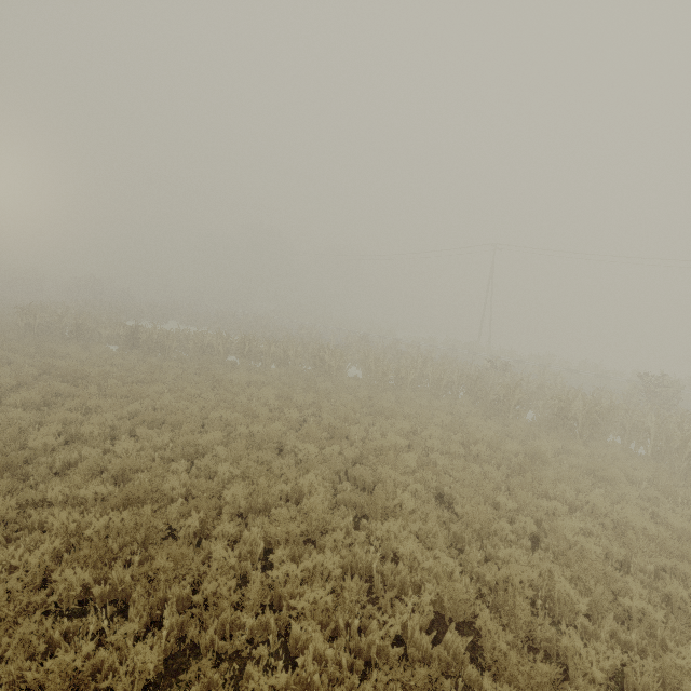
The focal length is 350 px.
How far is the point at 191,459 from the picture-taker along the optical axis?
28.3ft

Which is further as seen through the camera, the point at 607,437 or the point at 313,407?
the point at 607,437

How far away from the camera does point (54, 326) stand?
19906 mm

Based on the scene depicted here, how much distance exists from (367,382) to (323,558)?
501 inches

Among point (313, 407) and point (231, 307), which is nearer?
point (313, 407)

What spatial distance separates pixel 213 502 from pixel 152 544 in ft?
3.40

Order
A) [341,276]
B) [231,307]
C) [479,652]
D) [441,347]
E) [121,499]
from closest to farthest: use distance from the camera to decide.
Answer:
[479,652] → [121,499] → [441,347] → [231,307] → [341,276]

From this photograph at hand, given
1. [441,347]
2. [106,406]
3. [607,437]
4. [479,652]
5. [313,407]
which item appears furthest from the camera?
[441,347]

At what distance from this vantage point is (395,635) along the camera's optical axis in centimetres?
471

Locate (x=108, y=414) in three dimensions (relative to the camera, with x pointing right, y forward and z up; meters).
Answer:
(-6.71, 9.79, -1.94)

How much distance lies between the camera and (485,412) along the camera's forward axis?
1470 centimetres

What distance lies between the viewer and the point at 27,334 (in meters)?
20.2

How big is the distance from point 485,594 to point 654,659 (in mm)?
2077

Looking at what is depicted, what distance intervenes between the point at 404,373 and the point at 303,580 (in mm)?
12481

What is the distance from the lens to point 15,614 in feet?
13.2

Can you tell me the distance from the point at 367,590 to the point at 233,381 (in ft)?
36.9

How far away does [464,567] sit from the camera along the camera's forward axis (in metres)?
5.96

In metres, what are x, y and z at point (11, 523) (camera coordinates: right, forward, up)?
(-5.48, 5.66, -2.91)

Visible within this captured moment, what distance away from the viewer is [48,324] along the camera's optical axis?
2189cm

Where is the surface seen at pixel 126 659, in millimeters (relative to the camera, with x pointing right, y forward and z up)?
(-2394, 3783, -3434)

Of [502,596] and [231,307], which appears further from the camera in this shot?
[231,307]
